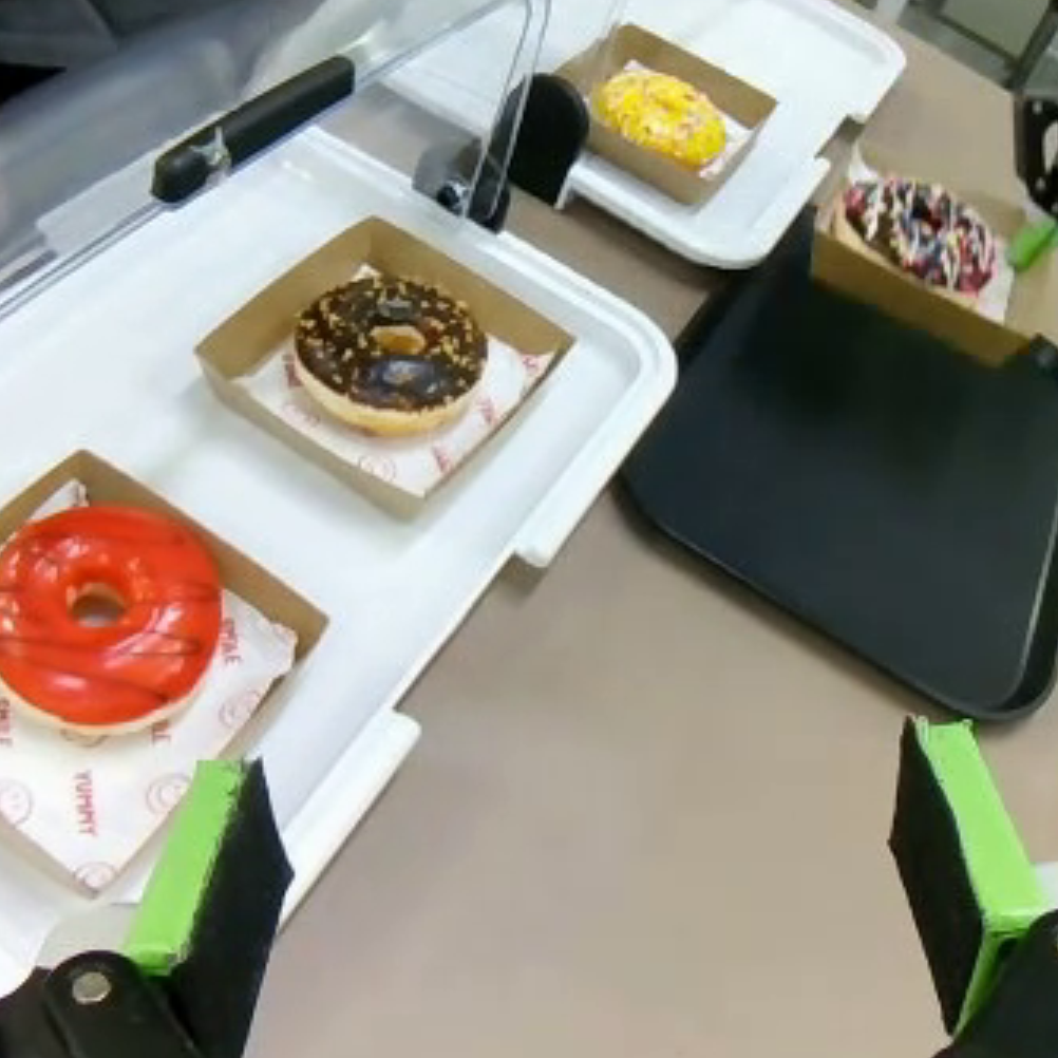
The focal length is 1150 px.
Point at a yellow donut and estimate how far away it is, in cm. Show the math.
Pixel: (654, 106)
Edges: (603, 84), (722, 143)
Apparent size = √((722 - 603)² + (143 - 84)²) = 133 px
True size ≈ 9.0 cm
Depth = focal length × true size / apparent size = 1150 × 9.0 / 133 = 77.8 cm
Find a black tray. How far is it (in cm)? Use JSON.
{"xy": [885, 483], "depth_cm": 62.4}
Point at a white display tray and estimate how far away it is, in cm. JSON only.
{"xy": [90, 365], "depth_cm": 52.2}
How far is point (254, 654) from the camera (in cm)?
43.9
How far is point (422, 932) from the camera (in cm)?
39.9
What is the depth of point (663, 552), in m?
0.550
